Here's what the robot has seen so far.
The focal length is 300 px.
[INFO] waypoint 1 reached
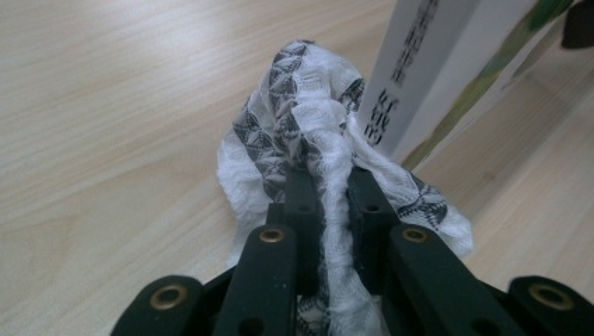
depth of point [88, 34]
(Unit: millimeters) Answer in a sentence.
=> Judging by eye, point [88, 34] is 189 mm from the camera.
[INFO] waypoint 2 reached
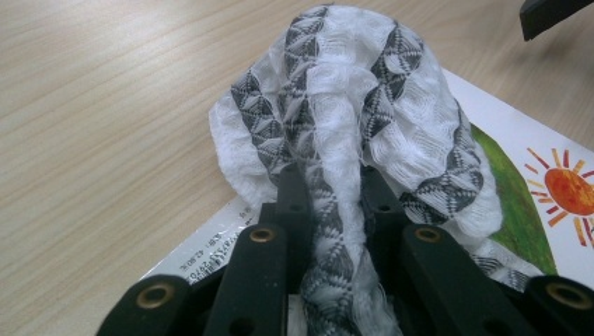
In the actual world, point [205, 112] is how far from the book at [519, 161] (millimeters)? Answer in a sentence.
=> distance from point [205, 112] to the book at [519, 161] is roughly 153 mm
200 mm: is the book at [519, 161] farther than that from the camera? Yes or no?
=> No.
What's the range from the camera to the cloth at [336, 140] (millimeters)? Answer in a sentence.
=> The distance from the camera to the cloth at [336, 140] is 79 mm.
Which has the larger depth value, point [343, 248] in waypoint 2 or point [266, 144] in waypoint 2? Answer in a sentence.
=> Of point [343, 248] in waypoint 2 and point [266, 144] in waypoint 2, the one with the larger depth is point [266, 144] in waypoint 2.
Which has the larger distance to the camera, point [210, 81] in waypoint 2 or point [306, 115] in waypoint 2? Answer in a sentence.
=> When point [210, 81] in waypoint 2 and point [306, 115] in waypoint 2 are compared by camera distance, the farther is point [210, 81] in waypoint 2.
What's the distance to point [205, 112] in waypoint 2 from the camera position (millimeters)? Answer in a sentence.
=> The distance from the camera to point [205, 112] in waypoint 2 is 157 mm.
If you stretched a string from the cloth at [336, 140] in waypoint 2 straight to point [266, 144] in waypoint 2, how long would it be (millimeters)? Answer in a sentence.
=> distance from the cloth at [336, 140] in waypoint 2 to point [266, 144] in waypoint 2 is roughly 30 mm
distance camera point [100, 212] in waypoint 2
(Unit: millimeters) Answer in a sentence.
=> From where the picture was taken, point [100, 212] in waypoint 2 is about 126 mm away.
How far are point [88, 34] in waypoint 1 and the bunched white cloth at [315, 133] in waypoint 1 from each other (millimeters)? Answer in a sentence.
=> The actual distance between point [88, 34] in waypoint 1 and the bunched white cloth at [315, 133] in waypoint 1 is close to 183 mm.
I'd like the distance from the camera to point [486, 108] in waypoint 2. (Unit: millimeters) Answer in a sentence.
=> Relative to the camera, point [486, 108] in waypoint 2 sits at a depth of 155 mm.
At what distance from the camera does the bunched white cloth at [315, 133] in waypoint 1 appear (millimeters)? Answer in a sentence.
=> The bunched white cloth at [315, 133] in waypoint 1 lies at roughly 91 mm from the camera.
